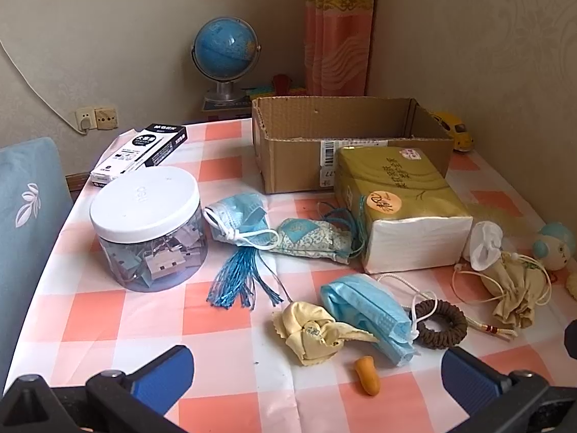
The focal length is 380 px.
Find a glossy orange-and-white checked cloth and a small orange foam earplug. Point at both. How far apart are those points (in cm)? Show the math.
Glossy orange-and-white checked cloth: at (231, 407), depth ≈ 23.4 cm
Small orange foam earplug: at (367, 376), depth ≈ 24.9 cm
Difference across the image ≈ 9.3 cm
Depth difference = 24.9 - 23.4 = 1.5 cm
Total distance = sqrt(difference across the image^2 + depth difference^2) = sqrt(9.3^2 + 1.5^2) = 9.4 cm
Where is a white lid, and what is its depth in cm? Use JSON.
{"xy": [149, 231], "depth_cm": 27.1}
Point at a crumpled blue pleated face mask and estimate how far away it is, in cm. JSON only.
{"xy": [369, 315], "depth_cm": 25.8}
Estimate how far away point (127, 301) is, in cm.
30.0
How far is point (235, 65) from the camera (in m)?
1.057
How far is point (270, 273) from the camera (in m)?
0.332
